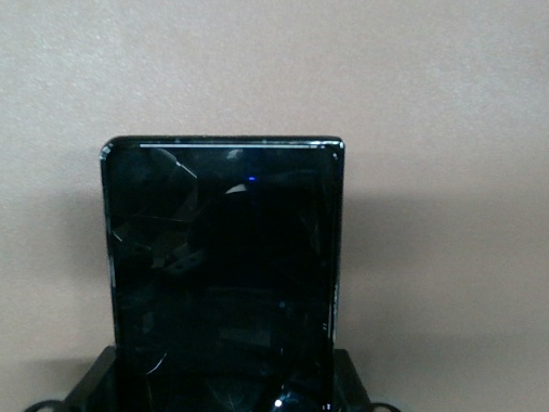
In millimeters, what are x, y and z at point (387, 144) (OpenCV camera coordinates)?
(44, -24, 166)

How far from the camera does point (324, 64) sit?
0.16 metres

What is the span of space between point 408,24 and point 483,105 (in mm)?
45

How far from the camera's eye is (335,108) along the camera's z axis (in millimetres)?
160

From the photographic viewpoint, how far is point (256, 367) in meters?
0.13

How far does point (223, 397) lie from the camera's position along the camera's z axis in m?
0.13

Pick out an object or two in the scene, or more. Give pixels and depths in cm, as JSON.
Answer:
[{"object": "slab", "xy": [222, 277], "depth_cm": 12.2}]

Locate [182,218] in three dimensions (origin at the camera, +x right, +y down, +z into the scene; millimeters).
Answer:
(-26, 4, 119)

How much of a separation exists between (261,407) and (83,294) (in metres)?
0.07

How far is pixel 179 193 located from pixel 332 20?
8.9 cm

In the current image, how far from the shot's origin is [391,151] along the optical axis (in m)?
0.17

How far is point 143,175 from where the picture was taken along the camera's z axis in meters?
0.12

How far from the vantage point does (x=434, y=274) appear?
17.9 cm

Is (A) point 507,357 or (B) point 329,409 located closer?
(B) point 329,409

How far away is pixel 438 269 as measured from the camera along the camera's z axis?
0.586ft

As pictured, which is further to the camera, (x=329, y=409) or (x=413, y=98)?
(x=413, y=98)

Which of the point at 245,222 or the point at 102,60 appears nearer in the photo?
the point at 245,222

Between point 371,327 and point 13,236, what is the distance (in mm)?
141
